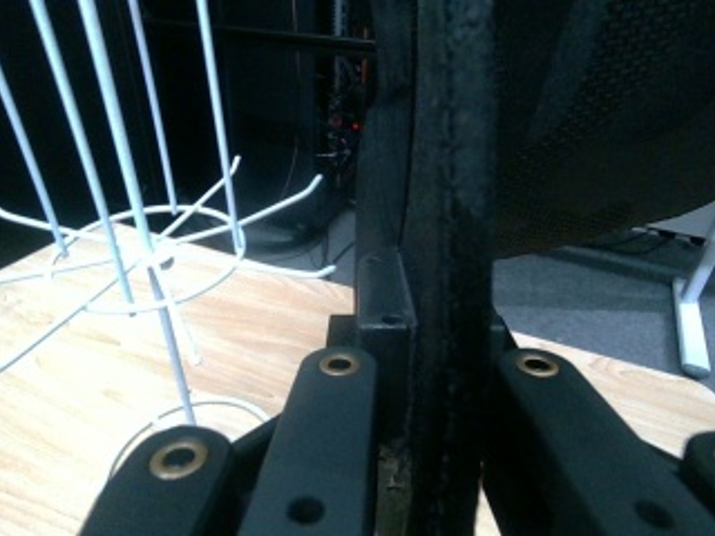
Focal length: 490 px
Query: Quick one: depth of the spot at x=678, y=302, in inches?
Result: 61.5 inches
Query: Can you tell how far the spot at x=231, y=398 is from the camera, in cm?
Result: 43.5 centimetres
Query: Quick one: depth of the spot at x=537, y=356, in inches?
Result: 3.1 inches
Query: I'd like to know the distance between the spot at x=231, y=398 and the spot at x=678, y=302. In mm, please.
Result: 1616 millimetres
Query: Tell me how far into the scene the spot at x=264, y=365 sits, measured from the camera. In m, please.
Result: 0.479 metres
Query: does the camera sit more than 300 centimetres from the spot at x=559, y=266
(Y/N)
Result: N
